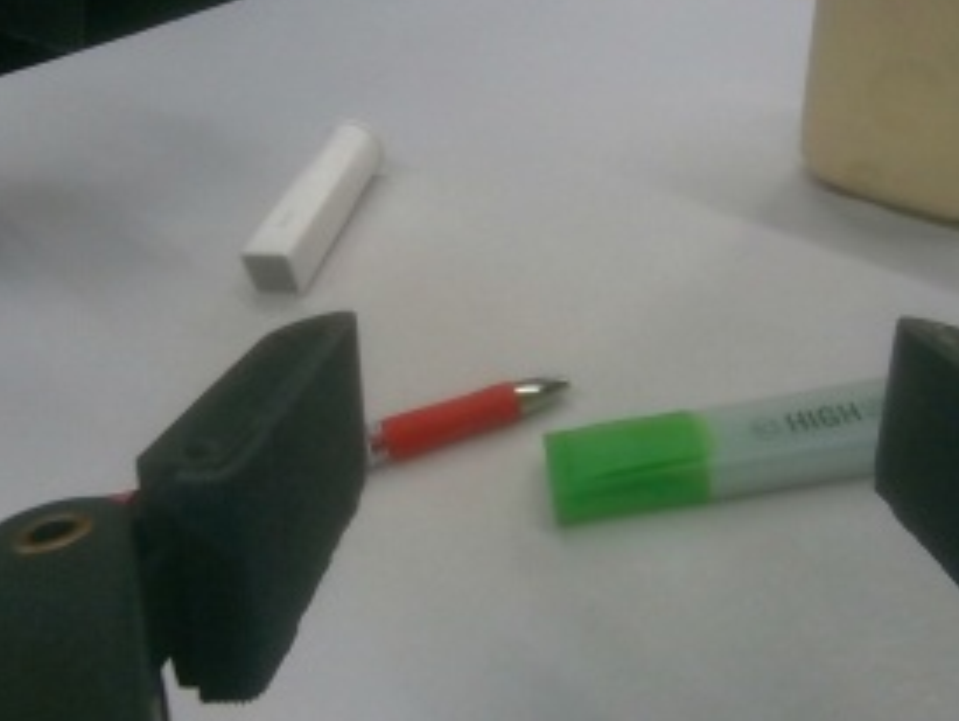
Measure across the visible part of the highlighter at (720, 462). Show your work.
True size ~ 2.2 cm
Edges: (713, 411), (726, 498)
Apparent size = sqrt((726 - 713)**2 + (498 - 411)**2) = 88 px
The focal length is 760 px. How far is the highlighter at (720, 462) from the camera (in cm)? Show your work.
Depth = focal length * true size / apparent size = 760 * 2.2 / 88 = 19.0 cm
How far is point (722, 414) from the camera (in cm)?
19.7
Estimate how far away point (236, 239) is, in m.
0.307
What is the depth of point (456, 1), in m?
0.511
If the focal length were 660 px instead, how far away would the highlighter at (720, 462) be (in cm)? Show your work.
Depth = focal length * true size / apparent size = 660 * 2.2 / 88 = 16.5 cm
